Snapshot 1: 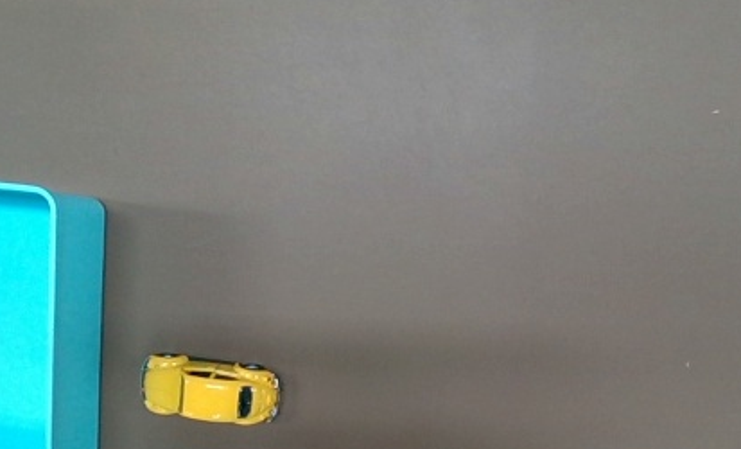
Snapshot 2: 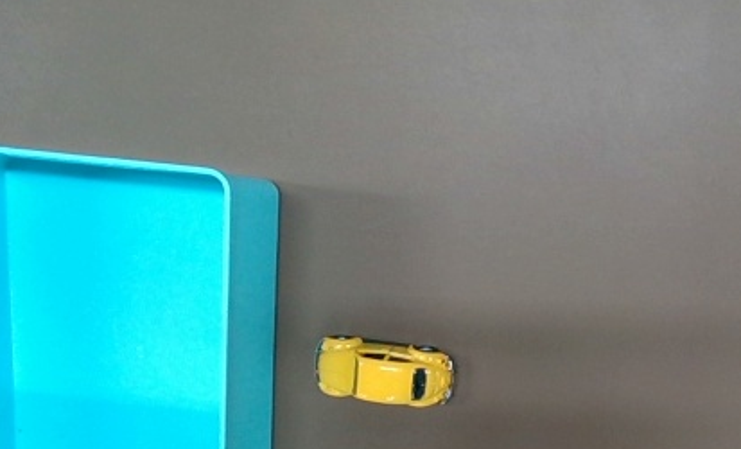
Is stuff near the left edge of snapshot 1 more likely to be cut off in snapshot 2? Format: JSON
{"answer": "no"}
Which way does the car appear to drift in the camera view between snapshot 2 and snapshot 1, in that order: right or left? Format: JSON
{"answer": "left"}
